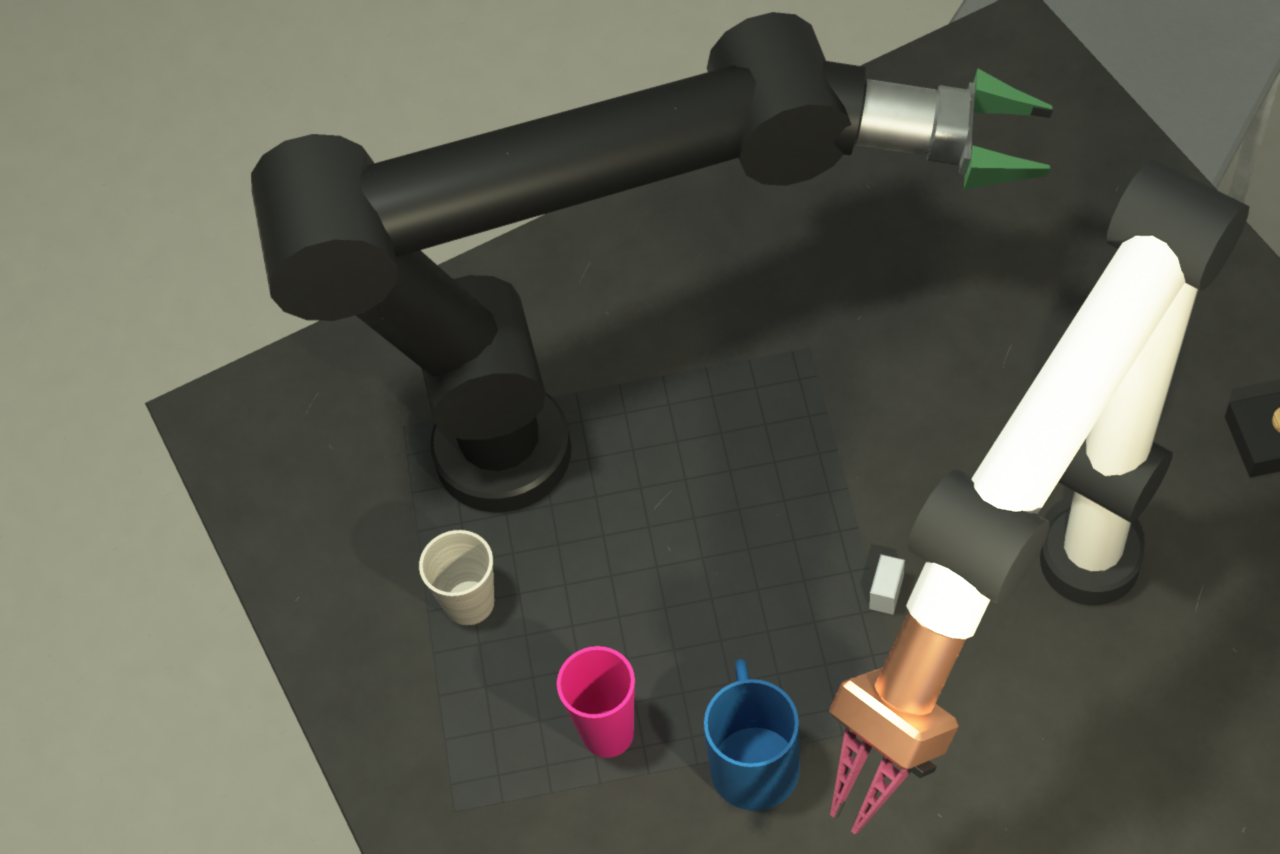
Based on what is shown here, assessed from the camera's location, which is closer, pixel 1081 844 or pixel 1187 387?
pixel 1081 844

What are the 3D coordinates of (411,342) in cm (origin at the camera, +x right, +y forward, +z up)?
(-19.6, 171.3, 7.3)

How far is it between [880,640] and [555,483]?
350 millimetres

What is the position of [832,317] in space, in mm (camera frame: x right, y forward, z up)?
(195, 2021, 111)

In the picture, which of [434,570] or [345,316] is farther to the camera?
[434,570]

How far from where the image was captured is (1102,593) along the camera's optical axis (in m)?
1.804

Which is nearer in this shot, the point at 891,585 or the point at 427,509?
the point at 891,585

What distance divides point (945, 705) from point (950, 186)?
0.592m

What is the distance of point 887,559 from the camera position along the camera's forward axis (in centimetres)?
183.0

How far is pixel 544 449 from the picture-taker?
1.924 metres

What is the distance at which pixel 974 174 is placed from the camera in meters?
1.727

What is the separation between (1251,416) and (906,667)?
1.997ft

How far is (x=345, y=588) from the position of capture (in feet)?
6.238

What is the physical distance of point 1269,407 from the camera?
1.889 meters

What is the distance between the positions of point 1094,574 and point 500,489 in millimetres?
559

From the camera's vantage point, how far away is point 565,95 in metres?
3.413

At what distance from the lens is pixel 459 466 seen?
1921 mm
